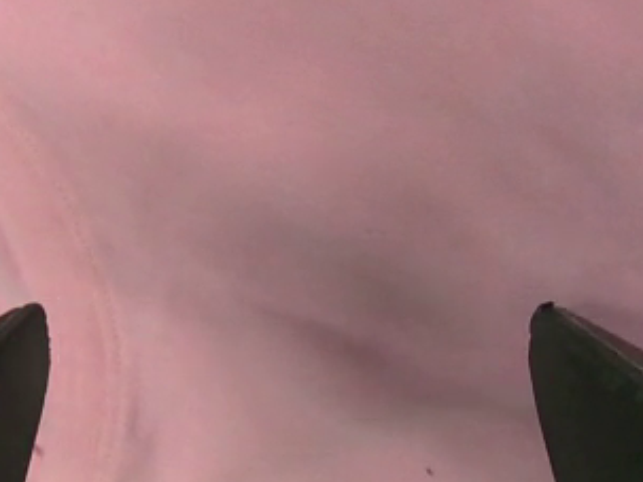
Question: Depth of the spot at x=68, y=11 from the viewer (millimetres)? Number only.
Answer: 170

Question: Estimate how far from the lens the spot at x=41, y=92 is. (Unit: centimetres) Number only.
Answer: 17.9

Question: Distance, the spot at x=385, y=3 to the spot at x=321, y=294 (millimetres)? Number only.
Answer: 62

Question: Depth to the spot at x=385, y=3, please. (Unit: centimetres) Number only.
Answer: 15.3

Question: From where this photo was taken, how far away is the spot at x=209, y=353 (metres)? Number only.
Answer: 0.192

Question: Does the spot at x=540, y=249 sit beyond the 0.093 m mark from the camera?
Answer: yes

